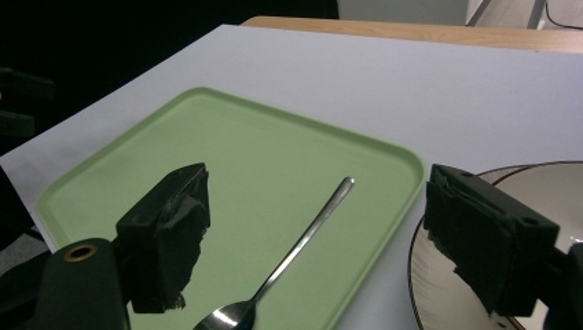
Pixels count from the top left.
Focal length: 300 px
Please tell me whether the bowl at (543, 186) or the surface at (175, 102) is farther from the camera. The surface at (175, 102).
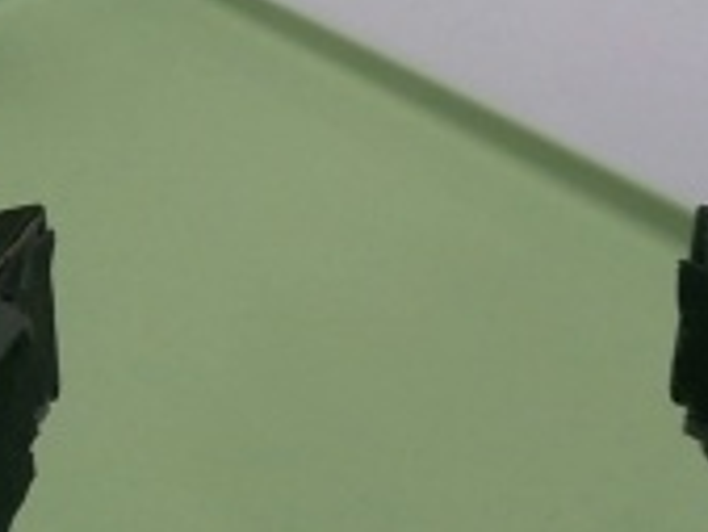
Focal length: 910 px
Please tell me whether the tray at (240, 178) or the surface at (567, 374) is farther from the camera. The tray at (240, 178).
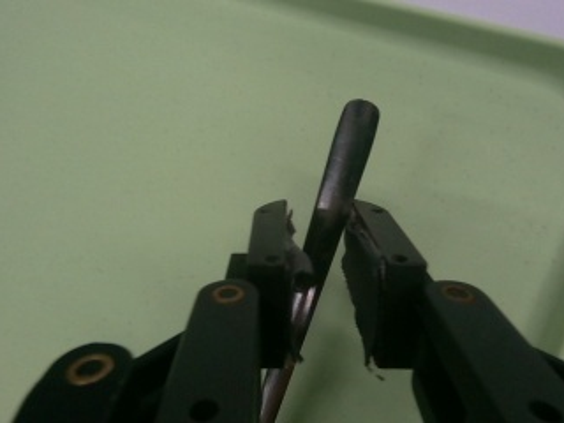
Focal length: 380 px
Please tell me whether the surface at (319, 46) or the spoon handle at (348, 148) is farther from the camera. The surface at (319, 46).
